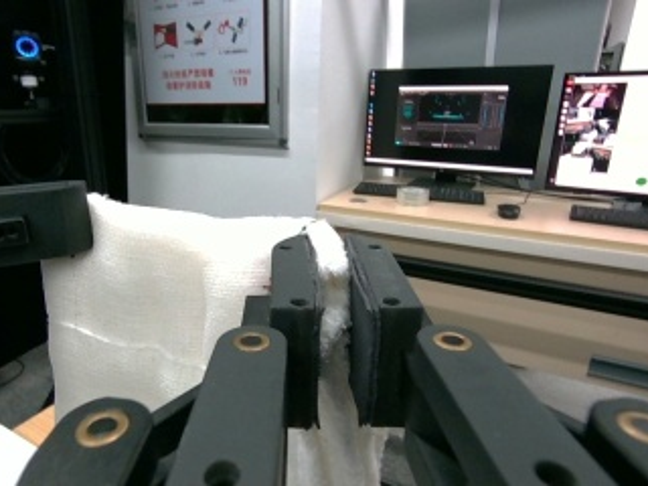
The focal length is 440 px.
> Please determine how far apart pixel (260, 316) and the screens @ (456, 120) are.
5.4 feet
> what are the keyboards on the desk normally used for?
typing on a computer
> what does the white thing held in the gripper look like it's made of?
it looks like a soft, woven or knitted fabric.
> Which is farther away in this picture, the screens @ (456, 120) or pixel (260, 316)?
the screens @ (456, 120)
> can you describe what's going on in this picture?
a black gripper is pinching a piece of white cloth up close, and another dark gripper or clamp seems to hold it at the left. behind it is an office-like room with a desk, monitors and keyboards, plus a framed poster on the wall.
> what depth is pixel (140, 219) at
0.5 feet
